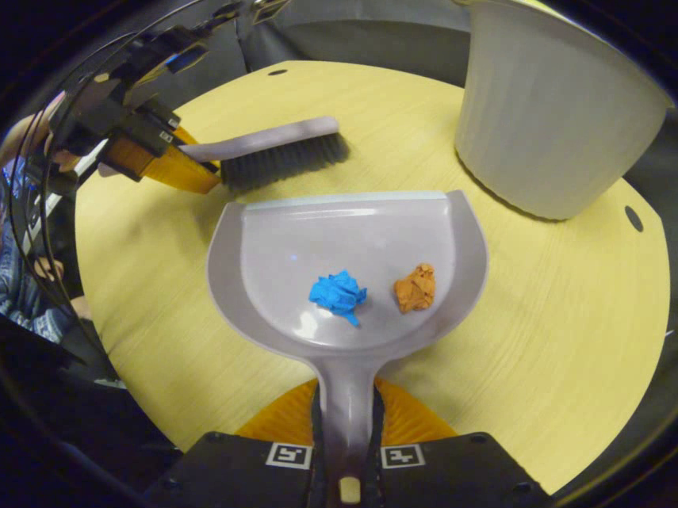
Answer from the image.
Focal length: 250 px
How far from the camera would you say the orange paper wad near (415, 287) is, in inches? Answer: 6.5 in
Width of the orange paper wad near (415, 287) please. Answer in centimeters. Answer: 2.9 cm
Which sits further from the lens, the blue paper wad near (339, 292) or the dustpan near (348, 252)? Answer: the dustpan
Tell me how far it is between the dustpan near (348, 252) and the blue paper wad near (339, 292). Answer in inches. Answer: 1.6 in
